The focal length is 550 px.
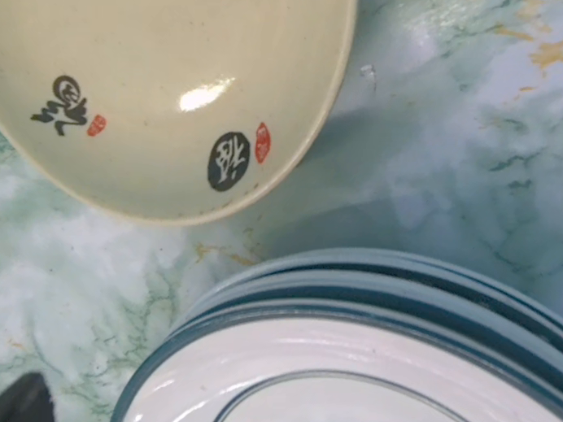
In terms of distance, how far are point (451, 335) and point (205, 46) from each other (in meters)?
0.11

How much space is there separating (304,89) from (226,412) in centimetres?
10.1

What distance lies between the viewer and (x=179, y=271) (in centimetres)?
21.8

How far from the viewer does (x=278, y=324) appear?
0.15 m

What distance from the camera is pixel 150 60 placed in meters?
0.18

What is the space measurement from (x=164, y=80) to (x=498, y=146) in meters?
0.11

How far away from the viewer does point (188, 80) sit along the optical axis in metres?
0.18

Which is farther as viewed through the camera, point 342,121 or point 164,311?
point 164,311

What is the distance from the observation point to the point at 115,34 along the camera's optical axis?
0.599 feet

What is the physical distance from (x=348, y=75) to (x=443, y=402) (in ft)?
0.29

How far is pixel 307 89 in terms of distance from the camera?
0.14m

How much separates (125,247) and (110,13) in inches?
3.43

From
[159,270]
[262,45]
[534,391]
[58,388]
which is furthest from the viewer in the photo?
[58,388]

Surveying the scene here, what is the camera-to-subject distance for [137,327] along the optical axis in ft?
0.78

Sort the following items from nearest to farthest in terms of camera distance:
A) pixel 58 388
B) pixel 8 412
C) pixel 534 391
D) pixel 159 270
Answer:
1. pixel 8 412
2. pixel 534 391
3. pixel 159 270
4. pixel 58 388

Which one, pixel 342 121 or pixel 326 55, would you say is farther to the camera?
pixel 342 121

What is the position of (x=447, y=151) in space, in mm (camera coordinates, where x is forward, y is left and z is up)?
(158, -49, 17)

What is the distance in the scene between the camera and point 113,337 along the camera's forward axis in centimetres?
24.7

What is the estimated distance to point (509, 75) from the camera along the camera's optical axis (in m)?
0.14

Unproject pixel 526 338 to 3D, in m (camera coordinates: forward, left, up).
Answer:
(0.137, -0.060, -0.028)

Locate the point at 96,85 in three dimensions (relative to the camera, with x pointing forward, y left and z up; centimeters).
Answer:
(19.0, 6.4, 4.2)

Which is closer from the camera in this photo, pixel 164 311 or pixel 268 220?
pixel 268 220
